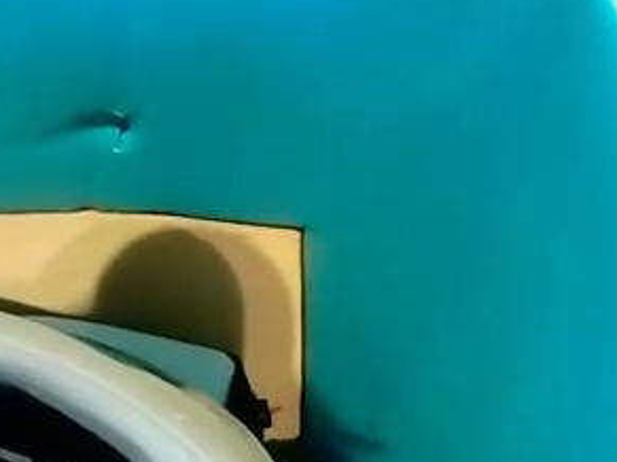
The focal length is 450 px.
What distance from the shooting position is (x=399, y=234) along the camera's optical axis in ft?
0.360

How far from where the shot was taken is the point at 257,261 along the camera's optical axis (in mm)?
159

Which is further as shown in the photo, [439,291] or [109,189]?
[109,189]

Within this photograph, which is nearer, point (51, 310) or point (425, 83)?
point (425, 83)

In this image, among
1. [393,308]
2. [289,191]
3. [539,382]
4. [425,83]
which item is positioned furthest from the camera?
[289,191]

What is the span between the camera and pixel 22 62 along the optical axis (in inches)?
2.78

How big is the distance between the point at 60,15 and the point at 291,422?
144 millimetres

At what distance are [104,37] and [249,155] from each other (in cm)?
5.4

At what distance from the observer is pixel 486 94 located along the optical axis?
0.080 metres

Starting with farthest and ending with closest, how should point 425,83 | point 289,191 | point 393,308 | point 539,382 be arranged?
1. point 289,191
2. point 393,308
3. point 425,83
4. point 539,382

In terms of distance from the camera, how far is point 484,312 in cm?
8.1

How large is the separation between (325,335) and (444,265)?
63mm

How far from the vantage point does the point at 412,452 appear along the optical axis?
95 mm

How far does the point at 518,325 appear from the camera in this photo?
0.072 metres

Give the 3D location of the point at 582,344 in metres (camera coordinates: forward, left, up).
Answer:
(0.058, -0.043, -0.014)

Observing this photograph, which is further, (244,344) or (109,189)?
(244,344)

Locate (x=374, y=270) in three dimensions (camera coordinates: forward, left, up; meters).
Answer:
(0.120, -0.018, -0.010)

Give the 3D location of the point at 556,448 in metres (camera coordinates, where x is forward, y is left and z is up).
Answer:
(0.059, -0.042, -0.031)

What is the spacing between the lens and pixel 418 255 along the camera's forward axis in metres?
0.102

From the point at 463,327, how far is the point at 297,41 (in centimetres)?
6.4

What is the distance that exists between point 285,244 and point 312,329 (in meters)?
0.033

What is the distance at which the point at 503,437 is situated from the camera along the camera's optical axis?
0.071 m
